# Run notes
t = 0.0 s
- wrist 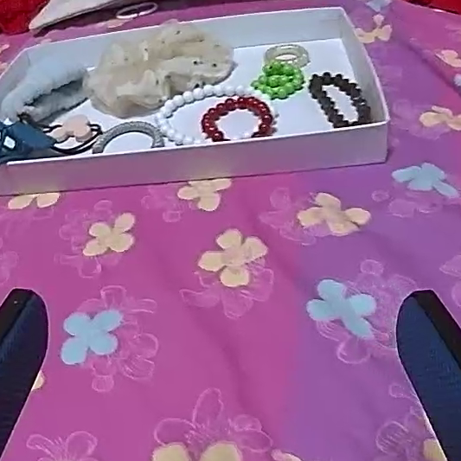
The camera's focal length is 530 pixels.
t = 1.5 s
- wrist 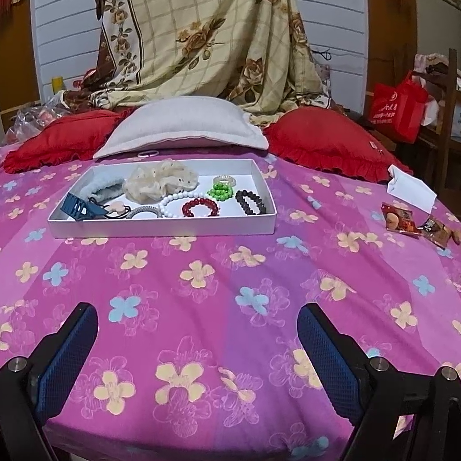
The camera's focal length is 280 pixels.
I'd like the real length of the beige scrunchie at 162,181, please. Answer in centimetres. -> 13.6 centimetres
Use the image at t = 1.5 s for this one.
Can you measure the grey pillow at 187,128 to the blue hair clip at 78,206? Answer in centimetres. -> 36.0 centimetres
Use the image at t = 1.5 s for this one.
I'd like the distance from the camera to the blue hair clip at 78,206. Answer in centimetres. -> 36.6 centimetres
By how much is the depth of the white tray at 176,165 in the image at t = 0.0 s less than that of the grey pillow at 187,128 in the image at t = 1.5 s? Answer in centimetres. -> 25.8 centimetres
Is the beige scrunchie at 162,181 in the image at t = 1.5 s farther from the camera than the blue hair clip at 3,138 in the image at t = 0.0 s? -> Yes
